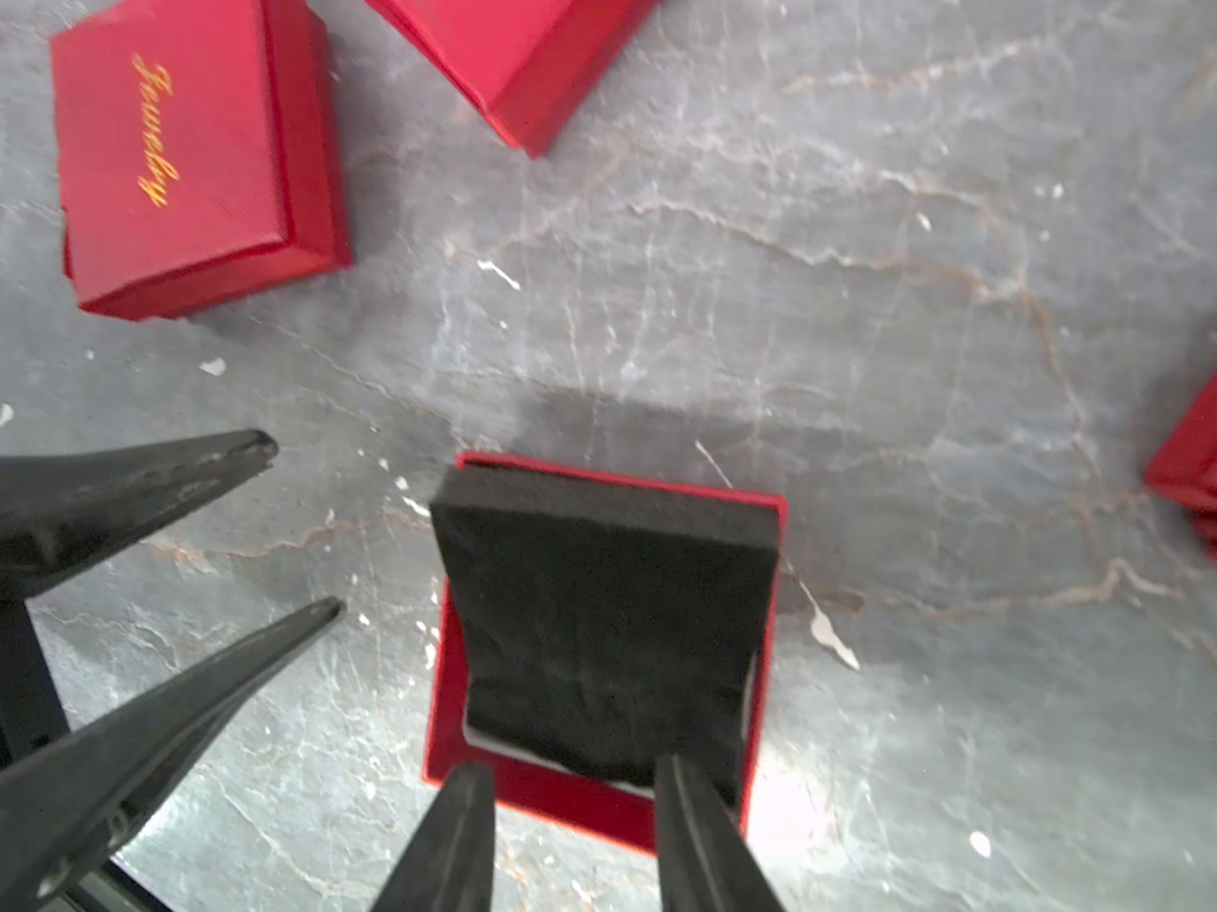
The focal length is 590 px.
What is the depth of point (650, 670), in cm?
13.9
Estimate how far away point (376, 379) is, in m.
0.197
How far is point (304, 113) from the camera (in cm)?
17.8
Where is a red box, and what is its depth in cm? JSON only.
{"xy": [192, 77], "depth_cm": 17.3}
